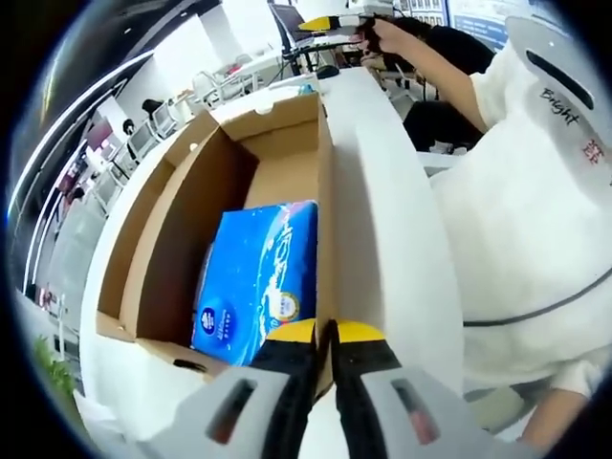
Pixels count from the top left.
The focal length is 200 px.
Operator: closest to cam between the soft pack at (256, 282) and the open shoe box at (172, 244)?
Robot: the soft pack
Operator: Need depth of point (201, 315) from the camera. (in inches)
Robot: 5.4 in
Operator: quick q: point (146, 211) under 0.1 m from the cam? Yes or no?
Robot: no
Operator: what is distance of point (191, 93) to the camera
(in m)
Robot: 2.598 m
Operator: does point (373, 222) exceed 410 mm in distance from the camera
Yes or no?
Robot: no
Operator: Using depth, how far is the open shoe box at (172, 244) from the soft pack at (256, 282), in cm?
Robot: 11.6 cm
